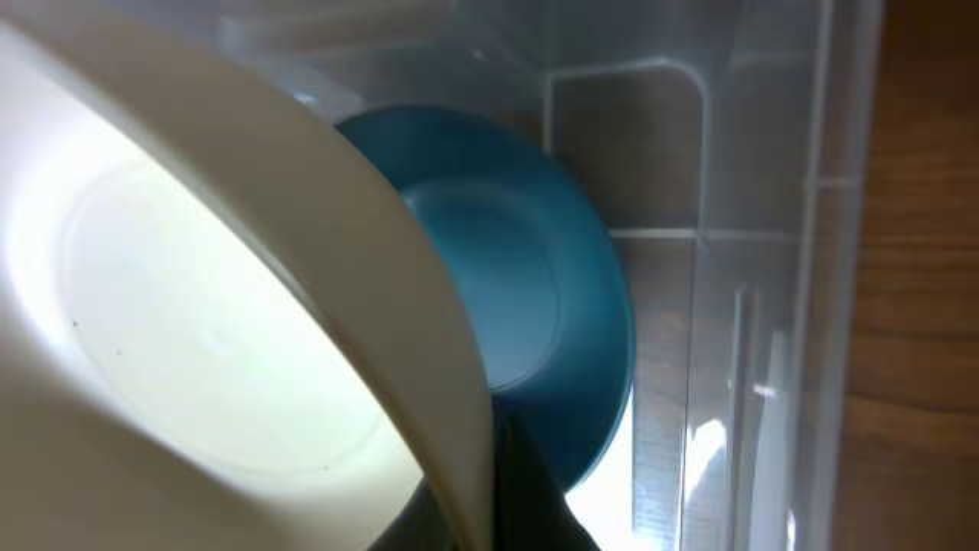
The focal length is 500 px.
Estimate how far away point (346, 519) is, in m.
0.14
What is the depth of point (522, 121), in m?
0.23
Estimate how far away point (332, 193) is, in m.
0.07
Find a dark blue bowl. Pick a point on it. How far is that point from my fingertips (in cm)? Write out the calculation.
Where the fingertips would meet: pixel (484, 455), depth ≈ 9.5 cm
Dark blue bowl: pixel (517, 231), depth ≈ 20.4 cm
Ahead = object depth − fingertip depth = 20.4 − 9.5 = 10.9 cm
Right of the fingertips ≈ 1.4 cm
Down from the fingertips ≈ -5.2 cm
Straight-line distance = √(ahead² + right² + down²) = √(10.9² + 1.4² + (-5.2)²) = 12.2 cm
